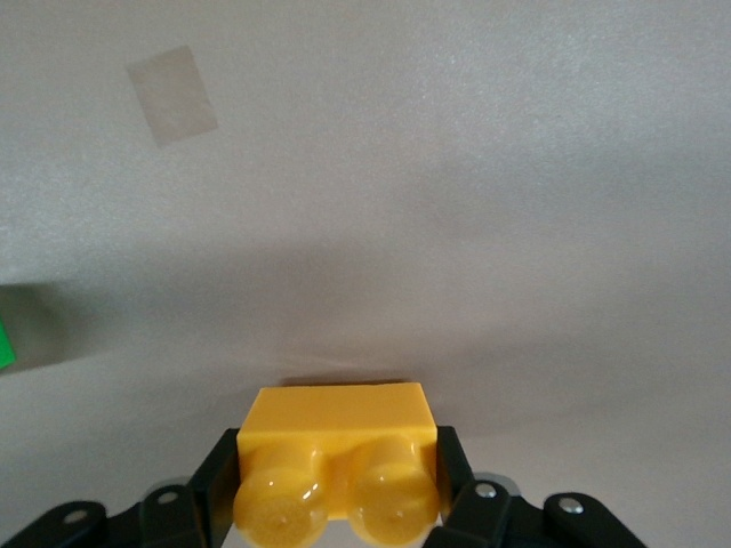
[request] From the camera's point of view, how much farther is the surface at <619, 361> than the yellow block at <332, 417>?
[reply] 40 millimeters
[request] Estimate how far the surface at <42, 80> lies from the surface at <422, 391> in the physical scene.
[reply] 174 millimeters
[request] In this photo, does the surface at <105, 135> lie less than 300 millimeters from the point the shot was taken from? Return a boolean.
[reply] true
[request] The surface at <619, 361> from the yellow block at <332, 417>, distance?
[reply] 125 millimeters
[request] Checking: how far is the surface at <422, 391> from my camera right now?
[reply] 165 millimeters
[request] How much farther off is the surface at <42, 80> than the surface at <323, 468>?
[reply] 21 millimeters
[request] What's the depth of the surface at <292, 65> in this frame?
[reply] 158 millimeters
